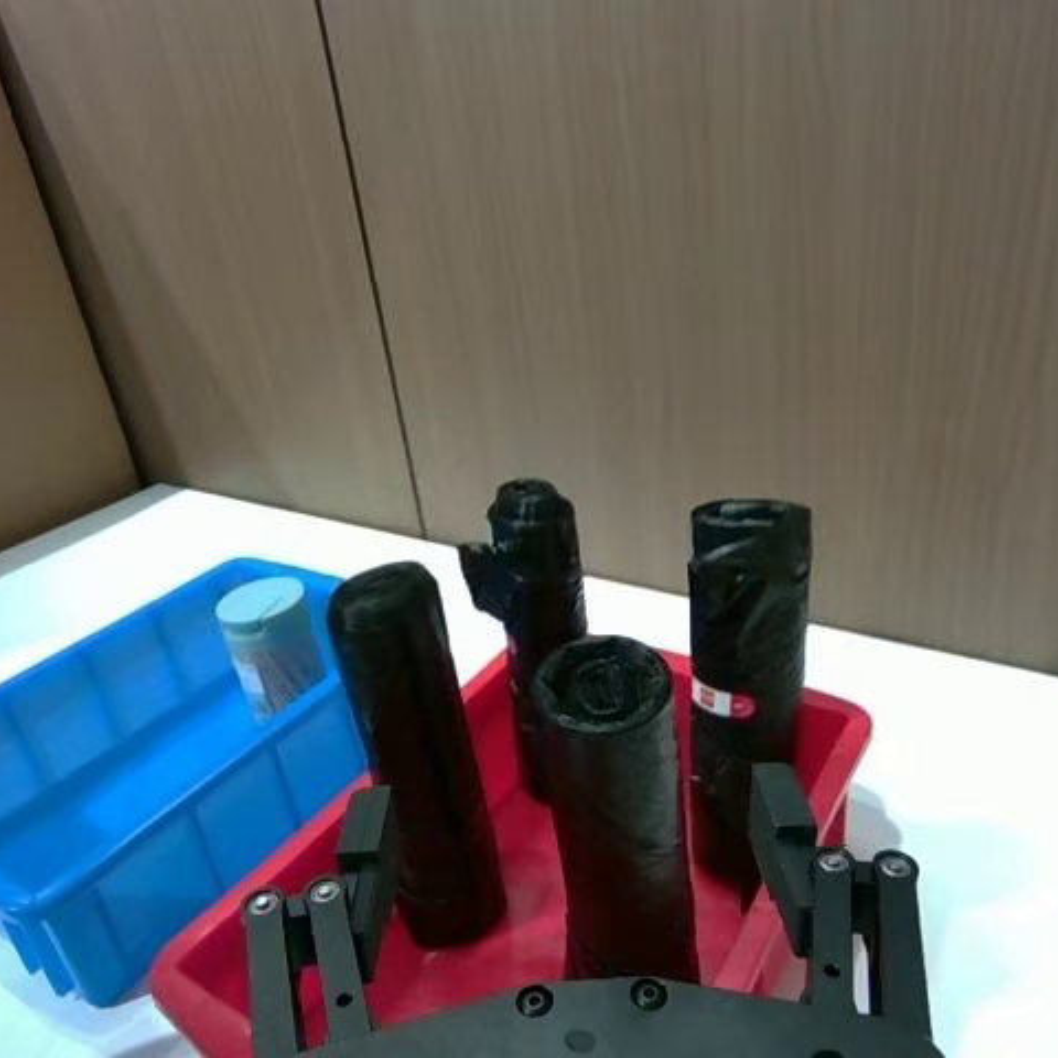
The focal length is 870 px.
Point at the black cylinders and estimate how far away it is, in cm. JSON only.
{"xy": [616, 807], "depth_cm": 24.4}
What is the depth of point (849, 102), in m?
0.419
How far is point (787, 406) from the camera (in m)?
0.505
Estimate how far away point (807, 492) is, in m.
0.522
